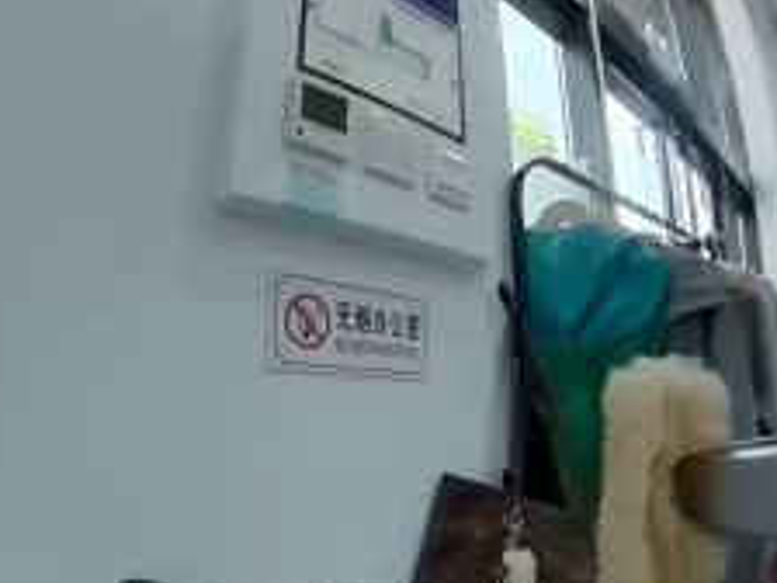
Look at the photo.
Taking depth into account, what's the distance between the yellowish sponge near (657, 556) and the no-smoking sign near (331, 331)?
About 50.3 cm.
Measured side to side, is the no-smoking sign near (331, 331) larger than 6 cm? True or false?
True.
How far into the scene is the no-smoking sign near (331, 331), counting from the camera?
About 64.1 cm.
